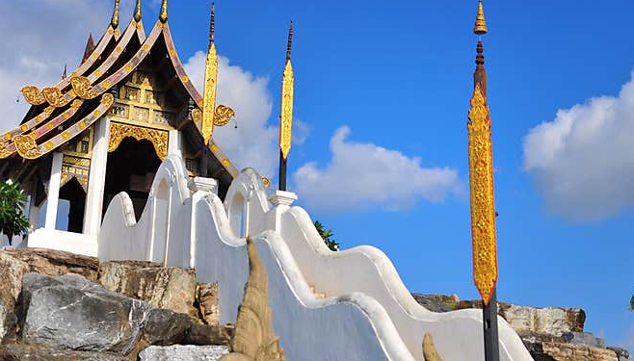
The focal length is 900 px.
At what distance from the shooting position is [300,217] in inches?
507

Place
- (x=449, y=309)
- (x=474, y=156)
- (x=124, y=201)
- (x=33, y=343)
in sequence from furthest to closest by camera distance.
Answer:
(x=124, y=201) → (x=449, y=309) → (x=33, y=343) → (x=474, y=156)

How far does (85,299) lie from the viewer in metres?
11.4

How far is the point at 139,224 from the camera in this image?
1724 centimetres

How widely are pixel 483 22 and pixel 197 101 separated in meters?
11.9

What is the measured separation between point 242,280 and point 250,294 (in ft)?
4.67

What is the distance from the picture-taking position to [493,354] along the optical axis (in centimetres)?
756

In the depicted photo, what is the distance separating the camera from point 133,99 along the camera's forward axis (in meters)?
20.4

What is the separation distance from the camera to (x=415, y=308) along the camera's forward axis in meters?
10.1

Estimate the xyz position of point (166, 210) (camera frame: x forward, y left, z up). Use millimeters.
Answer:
(16452, 2760, -547)

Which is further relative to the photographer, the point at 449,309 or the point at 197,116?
the point at 197,116

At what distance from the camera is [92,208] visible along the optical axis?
19492mm

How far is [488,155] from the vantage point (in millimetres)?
8192

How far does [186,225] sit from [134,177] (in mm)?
9162

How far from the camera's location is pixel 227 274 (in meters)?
13.4

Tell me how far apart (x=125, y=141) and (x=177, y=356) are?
39.5ft

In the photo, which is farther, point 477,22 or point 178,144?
point 178,144

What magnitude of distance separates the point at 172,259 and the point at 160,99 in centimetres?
608

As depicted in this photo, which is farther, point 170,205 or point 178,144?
point 178,144

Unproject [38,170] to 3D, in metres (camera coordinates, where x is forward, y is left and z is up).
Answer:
(20.82, 6.46, 0.22)

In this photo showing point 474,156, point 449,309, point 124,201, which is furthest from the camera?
point 124,201

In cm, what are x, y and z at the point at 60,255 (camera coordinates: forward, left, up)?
(1616, 462, -135)

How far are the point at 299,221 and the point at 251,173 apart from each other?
2.10m
